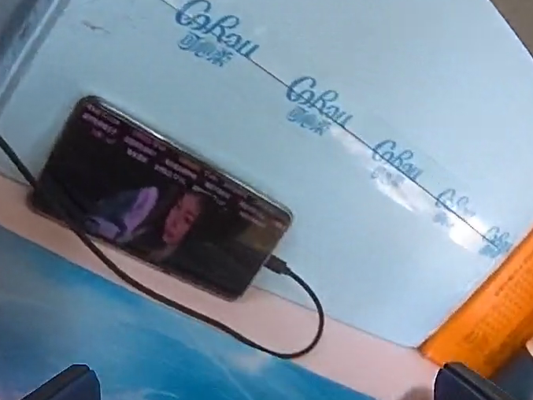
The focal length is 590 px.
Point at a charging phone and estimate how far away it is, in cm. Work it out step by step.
Position in the image: (138, 193)
Endpoints: (131, 254), (190, 152)
Size in the image = sqrt((190 - 131)^2 + (254 - 152)^2) = 118 px
Real size ≈ 7.1 cm
Distance = focal length * real size / size in the image = 590 * 7.1 / 118 = 35.5 cm
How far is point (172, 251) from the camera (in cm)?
36.1
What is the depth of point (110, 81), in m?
0.31
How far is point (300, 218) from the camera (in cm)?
41.4
